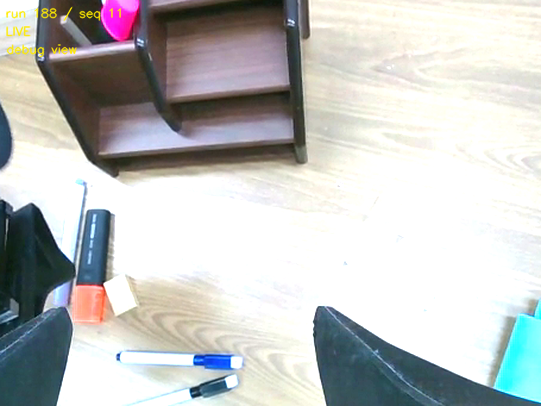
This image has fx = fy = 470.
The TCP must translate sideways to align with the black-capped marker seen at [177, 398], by 1.9 centimetres left.
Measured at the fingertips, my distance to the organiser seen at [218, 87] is 24.4 centimetres.
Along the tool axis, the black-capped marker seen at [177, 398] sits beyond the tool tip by 8.1 centimetres.
